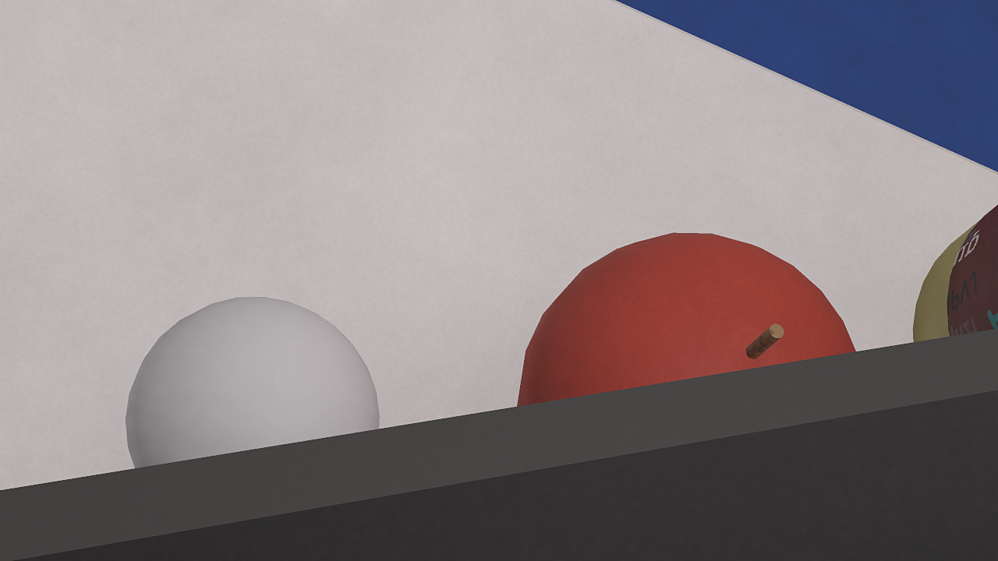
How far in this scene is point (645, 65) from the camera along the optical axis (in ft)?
1.561

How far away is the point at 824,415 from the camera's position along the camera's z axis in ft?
0.857

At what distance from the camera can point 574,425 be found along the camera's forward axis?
0.826 feet

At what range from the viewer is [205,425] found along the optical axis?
0.380 metres

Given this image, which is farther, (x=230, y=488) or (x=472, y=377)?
(x=472, y=377)

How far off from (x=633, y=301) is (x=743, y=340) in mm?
20

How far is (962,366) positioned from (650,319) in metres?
0.128

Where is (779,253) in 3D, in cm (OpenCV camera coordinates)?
(5.6, -0.5, 46.9)

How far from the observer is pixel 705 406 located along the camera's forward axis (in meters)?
0.257

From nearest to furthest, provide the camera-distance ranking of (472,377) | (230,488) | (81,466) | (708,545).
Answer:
1. (230,488)
2. (708,545)
3. (81,466)
4. (472,377)

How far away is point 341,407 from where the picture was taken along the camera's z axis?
1.267 ft

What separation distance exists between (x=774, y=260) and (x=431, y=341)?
69 millimetres

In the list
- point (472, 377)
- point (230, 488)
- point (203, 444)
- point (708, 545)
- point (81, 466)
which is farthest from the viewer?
point (472, 377)

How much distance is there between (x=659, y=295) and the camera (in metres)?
0.397

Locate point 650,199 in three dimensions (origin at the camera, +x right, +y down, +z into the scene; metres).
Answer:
(0.030, -0.016, 0.465)

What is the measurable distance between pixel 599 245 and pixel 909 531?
4.93 inches

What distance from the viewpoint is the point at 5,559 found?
229mm

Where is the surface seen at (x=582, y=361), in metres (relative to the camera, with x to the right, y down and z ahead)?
(0.014, 0.014, 0.397)

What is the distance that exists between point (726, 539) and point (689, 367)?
7.7 cm

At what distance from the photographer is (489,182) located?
45.5cm

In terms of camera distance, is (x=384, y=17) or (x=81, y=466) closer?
(x=81, y=466)

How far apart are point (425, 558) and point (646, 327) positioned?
0.123 m
